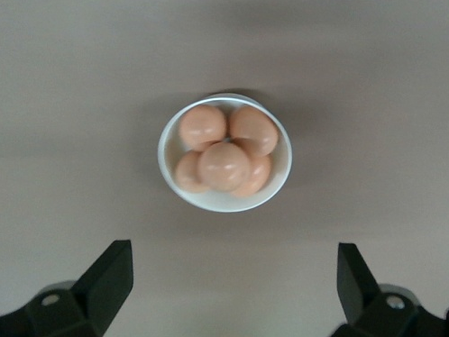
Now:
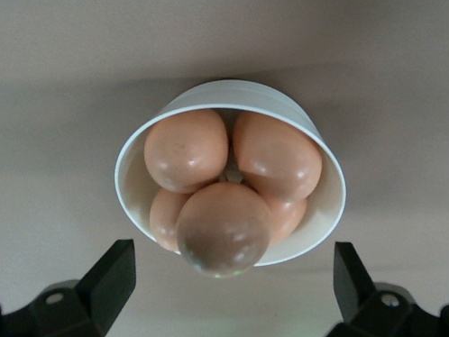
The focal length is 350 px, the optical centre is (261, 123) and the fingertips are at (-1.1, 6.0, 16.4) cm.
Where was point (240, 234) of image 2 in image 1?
[231, 165]
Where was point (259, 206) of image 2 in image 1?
[242, 154]
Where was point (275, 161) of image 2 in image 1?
[251, 130]
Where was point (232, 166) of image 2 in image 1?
[226, 139]
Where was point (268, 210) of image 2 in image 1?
[246, 157]
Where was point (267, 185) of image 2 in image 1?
[246, 143]
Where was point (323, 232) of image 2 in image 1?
[278, 185]
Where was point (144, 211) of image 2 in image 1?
[173, 171]
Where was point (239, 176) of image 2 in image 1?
[231, 140]
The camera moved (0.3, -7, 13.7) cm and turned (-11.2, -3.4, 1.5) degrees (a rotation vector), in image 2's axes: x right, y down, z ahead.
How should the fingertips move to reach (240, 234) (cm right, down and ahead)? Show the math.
Same point in image 1: (231, 165)
Lens distortion: small
With the camera's turn undone = (231, 165) rotated by (11.2, 3.4, -1.5) degrees = (252, 97)
Parallax in y = 97 − 234 = -137 px
Pixels from centre = 97 − 123 = -26 px
Depth = (focal length × move down − pixels from centre × move ahead) / parallax = (350 × (-7) − (-26) × 13.7) / (-137) = (-2450 − (-356.2)) / (-137) = -2093.8 / (-137) = 15.3 cm
Right of the camera = (x − centre x) × depth / focal length = (240 − 261) × 15.3 / 350 = -0.9 cm
Down from the camera = (y − centre y) × depth / focal length = (234 − 123) × 15.3 / 350 = 4.9 cm
Offset = (right, down, depth) − fingertips = (-0.9, 4.9, 15.3) − (-1.1, 6.0, 16.4) = (0.2, -1.1, -1.1) cm
Between the fingers? maybe
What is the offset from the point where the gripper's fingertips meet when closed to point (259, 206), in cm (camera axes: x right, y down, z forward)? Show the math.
Same point in image 1: (242, 154)
Lens distortion: small
With the camera's turn undone = (242, 154) rotated by (11.2, 3.4, -1.5) degrees = (263, 86)
Parallax in y = 86 − 206 = -120 px
Pixels from centre = 86 − 123 = -37 px
Depth = (focal length × move down − pixels from centre × move ahead) / parallax = (350 × (-7) − (-37) × 13.7) / (-120) = (-2450 − (-506.9)) / (-120) = -1943.1 / (-120) = 16.2 cm
Right of the camera = (x − centre x) × depth / focal length = (259 − 261) × 16.2 / 350 = -0.1 cm
Down from the camera = (y − centre y) × depth / focal length = (206 − 123) × 16.2 / 350 = 3.8 cm
Offset = (right, down, depth) − fingertips = (-0.1, 3.8, 16.2) − (-1.1, 6.0, 16.4) = (1.0, -2.2, -0.2) cm
Between the fingers? no
